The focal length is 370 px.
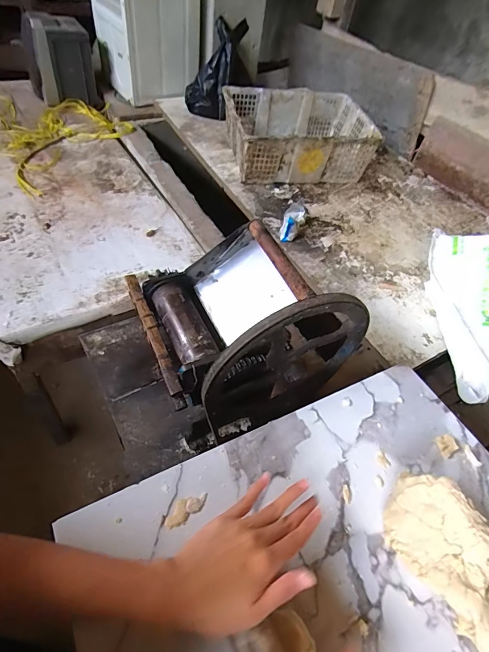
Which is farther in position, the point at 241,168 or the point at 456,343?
the point at 241,168

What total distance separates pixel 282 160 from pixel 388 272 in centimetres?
48.4

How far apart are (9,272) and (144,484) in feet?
2.41

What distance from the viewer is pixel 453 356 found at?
797 millimetres

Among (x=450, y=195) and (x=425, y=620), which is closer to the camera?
(x=425, y=620)

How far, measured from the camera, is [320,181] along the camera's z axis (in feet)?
4.12

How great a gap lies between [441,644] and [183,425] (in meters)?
0.46

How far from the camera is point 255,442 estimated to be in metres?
0.45

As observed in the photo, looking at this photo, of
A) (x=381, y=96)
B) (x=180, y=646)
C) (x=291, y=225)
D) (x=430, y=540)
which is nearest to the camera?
(x=180, y=646)

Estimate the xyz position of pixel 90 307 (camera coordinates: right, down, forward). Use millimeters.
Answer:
(-358, -43, 854)

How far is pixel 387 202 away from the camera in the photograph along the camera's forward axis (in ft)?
4.08

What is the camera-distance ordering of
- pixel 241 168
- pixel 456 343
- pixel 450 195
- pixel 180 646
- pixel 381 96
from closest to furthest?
pixel 180 646, pixel 456 343, pixel 241 168, pixel 450 195, pixel 381 96

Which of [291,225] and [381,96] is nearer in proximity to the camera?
[291,225]

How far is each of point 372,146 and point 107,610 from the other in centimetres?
131.4

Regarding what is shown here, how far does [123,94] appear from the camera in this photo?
62.72 inches

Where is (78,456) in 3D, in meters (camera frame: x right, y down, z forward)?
(-0.556, 0.434, 1.230)

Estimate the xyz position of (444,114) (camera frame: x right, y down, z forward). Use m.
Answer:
(0.711, -0.753, 1.309)

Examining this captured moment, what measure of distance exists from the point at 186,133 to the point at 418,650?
144.7 centimetres

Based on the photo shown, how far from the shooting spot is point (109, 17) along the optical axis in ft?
4.32

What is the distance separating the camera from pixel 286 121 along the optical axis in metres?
1.37

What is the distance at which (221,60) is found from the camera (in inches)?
53.11

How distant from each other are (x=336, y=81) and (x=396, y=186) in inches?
27.32

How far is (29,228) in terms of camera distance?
986mm
